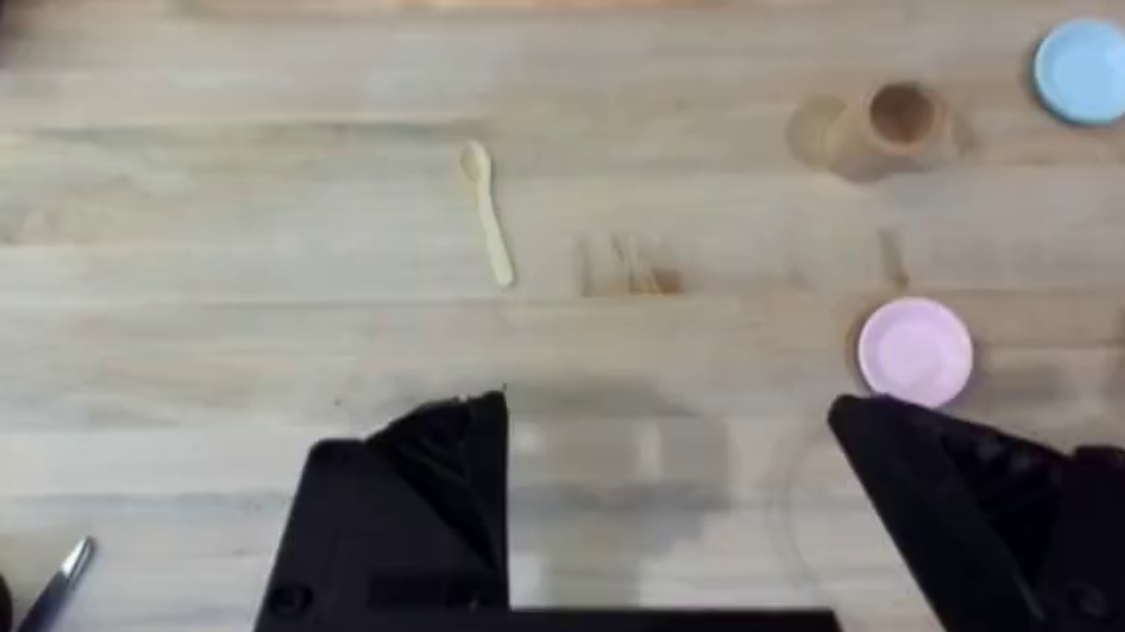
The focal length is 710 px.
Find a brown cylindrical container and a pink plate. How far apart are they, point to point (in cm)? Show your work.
Brown cylindrical container: pixel (888, 132), depth ≈ 51.0 cm
Pink plate: pixel (913, 338), depth ≈ 50.8 cm
Offset across the image ≈ 14.8 cm
Depth offset = 51.0 - 50.8 = 0.2 cm
Straight-line distance = √(offset across the image² + depth offset²) = √(14.8² + 0.2²) = 14.8 cm
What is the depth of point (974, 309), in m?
0.517
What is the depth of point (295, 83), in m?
0.540
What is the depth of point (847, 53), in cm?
54.0
